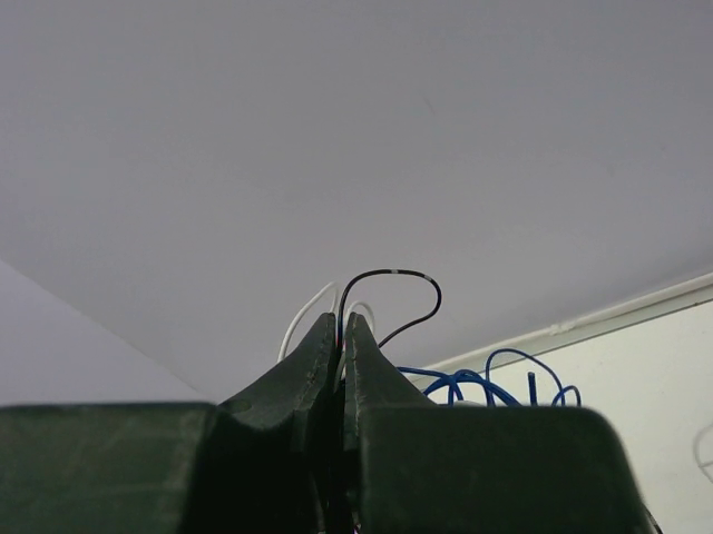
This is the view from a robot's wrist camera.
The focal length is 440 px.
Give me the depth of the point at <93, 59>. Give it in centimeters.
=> 45.2 cm
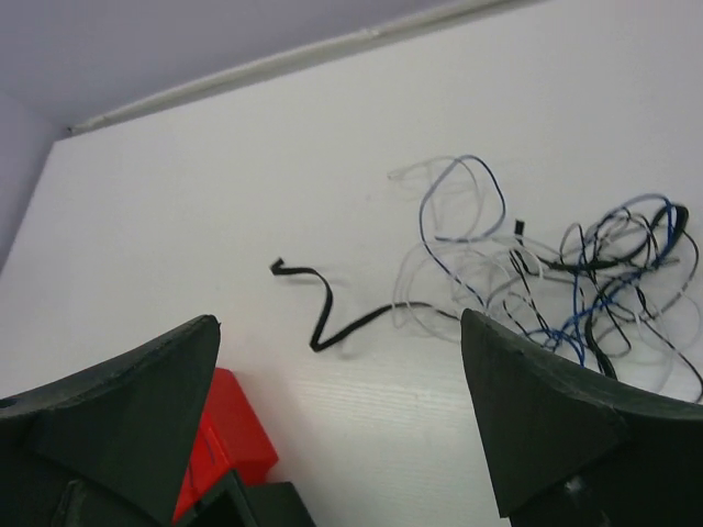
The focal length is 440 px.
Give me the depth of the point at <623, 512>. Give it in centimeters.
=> 6.3 cm
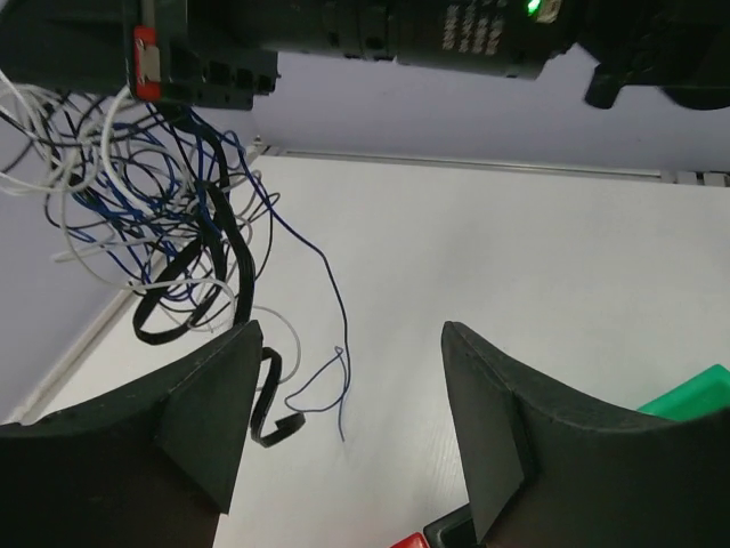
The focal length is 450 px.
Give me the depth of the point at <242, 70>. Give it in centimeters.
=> 16.1 cm
